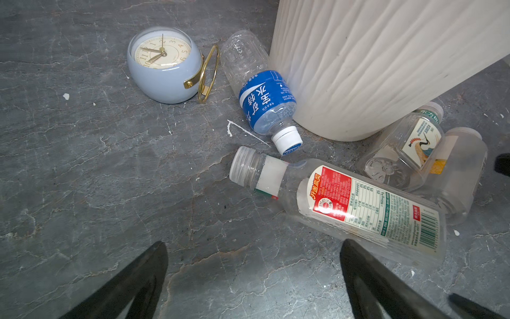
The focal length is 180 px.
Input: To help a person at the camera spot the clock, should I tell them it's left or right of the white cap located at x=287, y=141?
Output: left
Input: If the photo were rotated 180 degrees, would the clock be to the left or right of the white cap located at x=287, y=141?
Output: right
